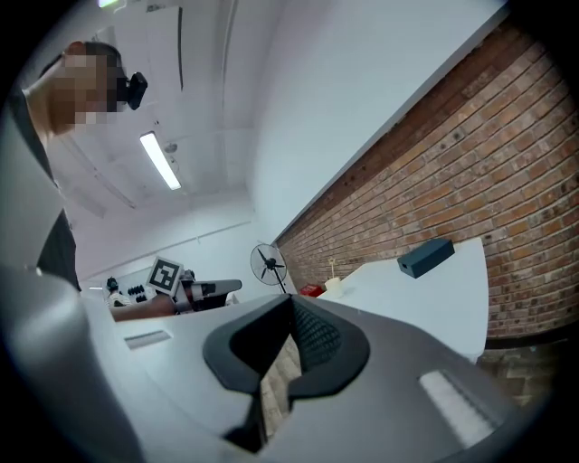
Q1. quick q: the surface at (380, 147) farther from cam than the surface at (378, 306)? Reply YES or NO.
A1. YES

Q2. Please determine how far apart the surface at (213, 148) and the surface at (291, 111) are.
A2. 1.72 metres

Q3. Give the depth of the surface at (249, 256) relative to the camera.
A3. 2.89 metres

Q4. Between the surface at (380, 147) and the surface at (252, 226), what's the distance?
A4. 2.87 metres

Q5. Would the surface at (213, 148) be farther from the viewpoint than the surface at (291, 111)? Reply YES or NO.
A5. YES

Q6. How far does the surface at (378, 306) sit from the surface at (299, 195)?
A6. 1.11 metres

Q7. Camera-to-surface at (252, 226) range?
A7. 3.10 metres

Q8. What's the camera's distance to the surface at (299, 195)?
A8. 1.31 metres

